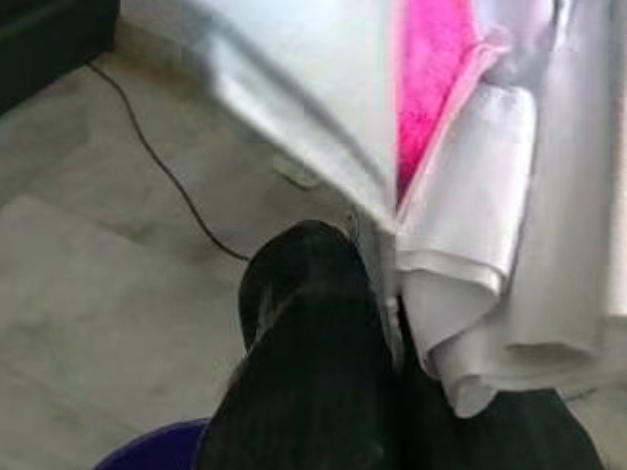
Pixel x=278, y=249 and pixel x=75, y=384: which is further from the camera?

Looks like pixel x=75, y=384.

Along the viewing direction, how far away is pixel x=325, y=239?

Approximately 81 millimetres.

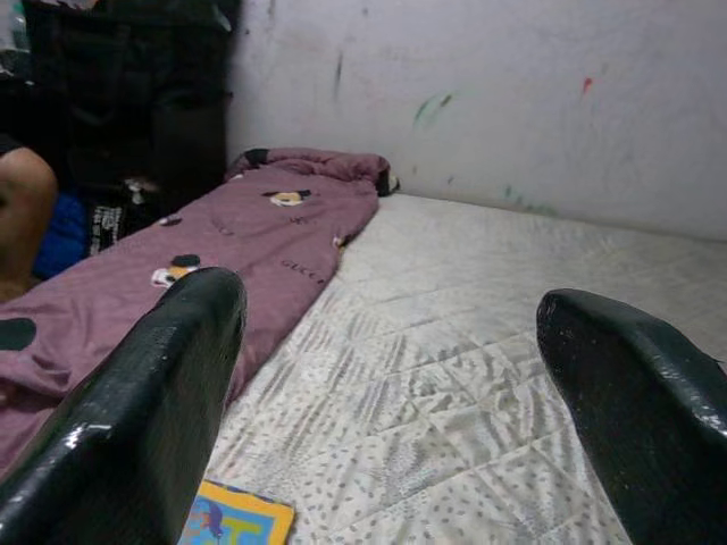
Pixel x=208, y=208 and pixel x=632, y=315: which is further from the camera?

Looks like pixel x=208, y=208.

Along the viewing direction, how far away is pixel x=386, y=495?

Approximately 490 millimetres.

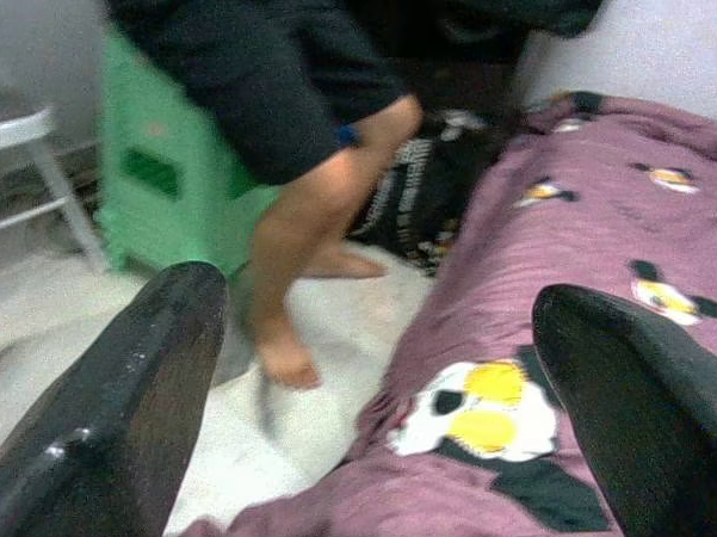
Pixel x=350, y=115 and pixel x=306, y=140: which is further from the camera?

Looks like pixel x=350, y=115.

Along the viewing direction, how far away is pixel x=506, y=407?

Approximately 452 millimetres.

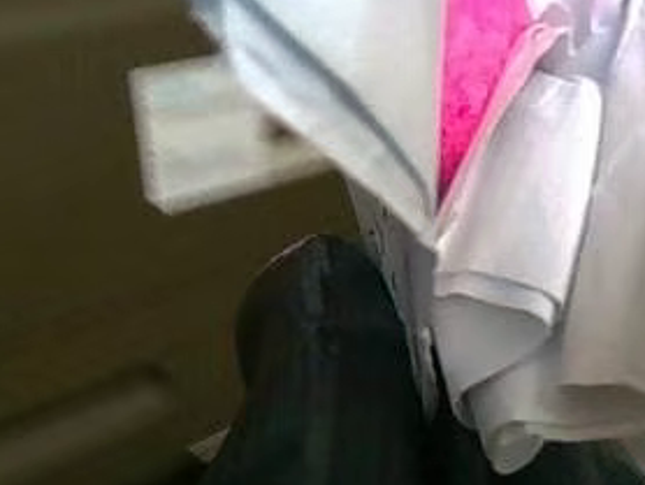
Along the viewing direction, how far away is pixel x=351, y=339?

Approximately 70 millimetres.

